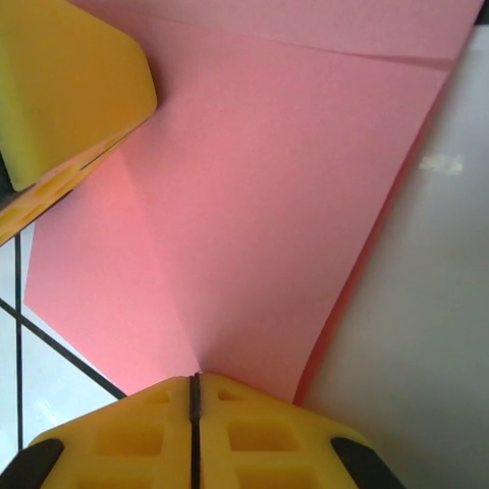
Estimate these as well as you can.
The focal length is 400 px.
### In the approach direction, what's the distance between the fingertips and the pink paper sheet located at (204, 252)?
11mm

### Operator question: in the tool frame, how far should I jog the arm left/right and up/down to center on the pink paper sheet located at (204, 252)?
2mm to the right, then 32mm up

